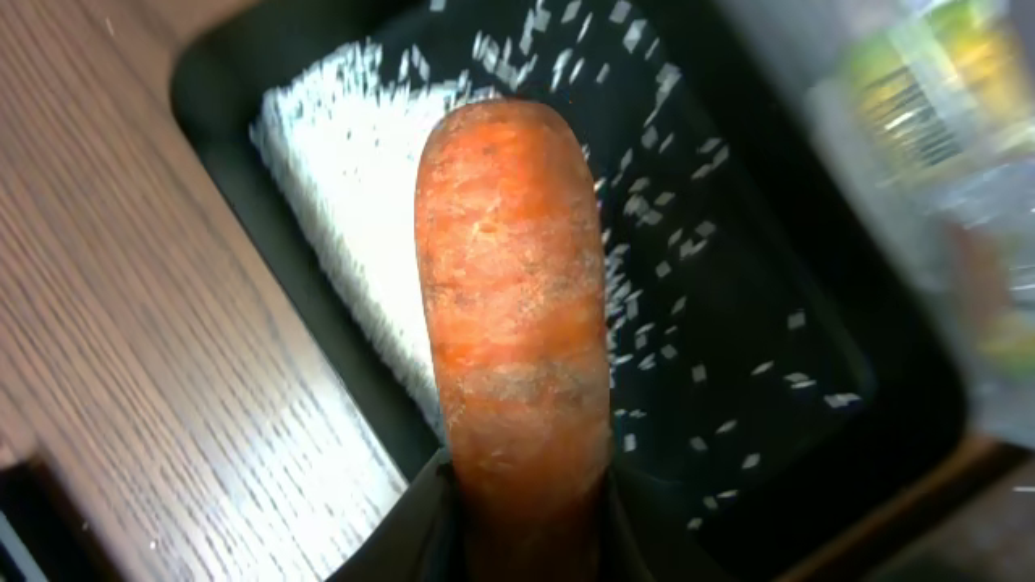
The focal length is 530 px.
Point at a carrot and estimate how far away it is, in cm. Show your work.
Location: (516, 307)
Edges: (433, 348), (605, 336)
Span in the image = √((605 - 433)² + (348 - 336)²) = 172 px
True span ≈ 2.5 cm
Distance from the camera = focal length × true span / span in the image = 530 × 2.5 / 172 = 7.7 cm
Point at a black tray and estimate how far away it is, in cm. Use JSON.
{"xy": [760, 307], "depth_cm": 22.2}
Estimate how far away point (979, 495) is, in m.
0.222
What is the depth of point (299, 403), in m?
0.218
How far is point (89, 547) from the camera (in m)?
0.212
